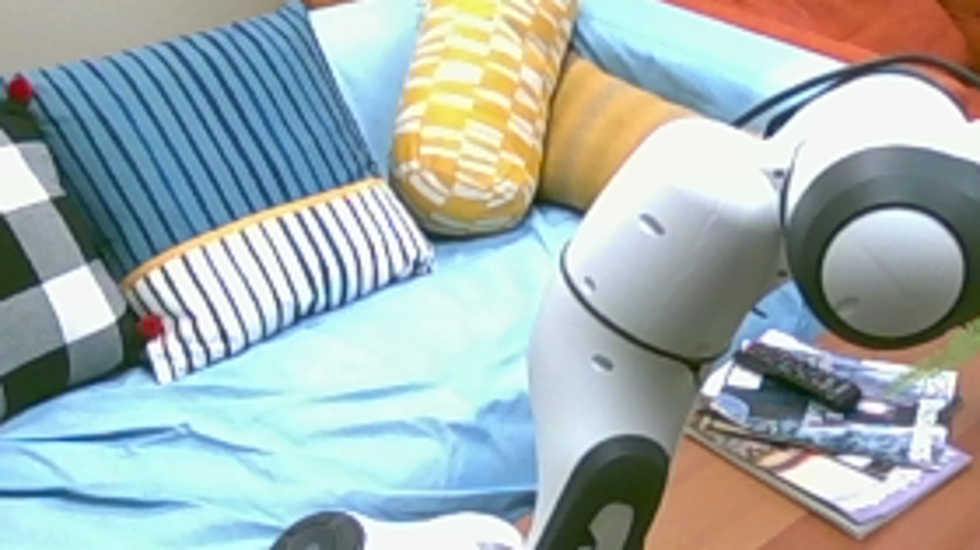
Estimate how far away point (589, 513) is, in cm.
79.1
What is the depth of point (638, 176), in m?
0.758
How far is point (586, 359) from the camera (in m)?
0.783
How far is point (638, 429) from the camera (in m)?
0.791
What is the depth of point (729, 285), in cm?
75.8
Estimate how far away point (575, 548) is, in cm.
80.0
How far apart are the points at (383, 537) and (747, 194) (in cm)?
33.0
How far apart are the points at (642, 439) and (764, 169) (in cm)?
16.4
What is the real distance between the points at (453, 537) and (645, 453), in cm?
18.9
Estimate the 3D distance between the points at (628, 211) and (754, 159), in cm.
7.3
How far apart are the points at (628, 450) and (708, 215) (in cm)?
13.9
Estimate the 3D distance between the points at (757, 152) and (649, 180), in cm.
6.1
